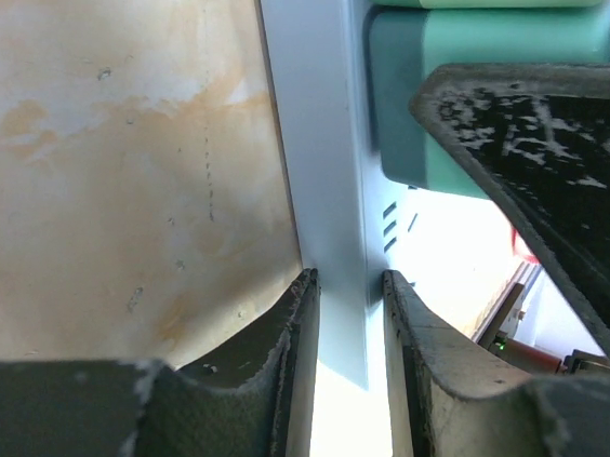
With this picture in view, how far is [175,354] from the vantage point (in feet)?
0.412

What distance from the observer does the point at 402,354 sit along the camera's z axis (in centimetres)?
9.5

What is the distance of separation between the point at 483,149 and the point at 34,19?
8.0 centimetres

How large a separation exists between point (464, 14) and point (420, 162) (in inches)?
1.36

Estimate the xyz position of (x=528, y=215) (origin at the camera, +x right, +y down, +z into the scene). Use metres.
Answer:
(0.043, -0.002, 0.087)

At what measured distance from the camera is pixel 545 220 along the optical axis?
8.6cm

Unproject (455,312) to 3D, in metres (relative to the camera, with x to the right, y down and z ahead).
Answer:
(0.109, 0.061, 0.328)

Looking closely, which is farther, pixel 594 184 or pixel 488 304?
pixel 488 304

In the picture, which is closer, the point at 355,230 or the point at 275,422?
the point at 275,422

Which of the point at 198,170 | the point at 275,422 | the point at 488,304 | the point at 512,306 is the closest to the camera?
the point at 275,422

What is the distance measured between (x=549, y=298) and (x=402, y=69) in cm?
68.3

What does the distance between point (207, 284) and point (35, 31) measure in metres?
0.069

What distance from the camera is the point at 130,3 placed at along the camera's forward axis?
0.292ft

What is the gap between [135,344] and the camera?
0.375ft

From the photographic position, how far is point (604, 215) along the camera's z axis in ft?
0.255

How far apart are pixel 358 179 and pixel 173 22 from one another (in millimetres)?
55

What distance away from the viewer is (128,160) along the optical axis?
99 millimetres

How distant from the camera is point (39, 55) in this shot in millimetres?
80

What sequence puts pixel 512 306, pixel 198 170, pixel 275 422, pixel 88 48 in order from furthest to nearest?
pixel 512 306
pixel 198 170
pixel 88 48
pixel 275 422

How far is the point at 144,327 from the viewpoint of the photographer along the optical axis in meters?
0.115

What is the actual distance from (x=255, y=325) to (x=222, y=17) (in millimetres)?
68

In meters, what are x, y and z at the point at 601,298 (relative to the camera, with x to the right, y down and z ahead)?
(0.057, 0.014, 0.084)

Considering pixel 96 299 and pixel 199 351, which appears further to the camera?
pixel 199 351
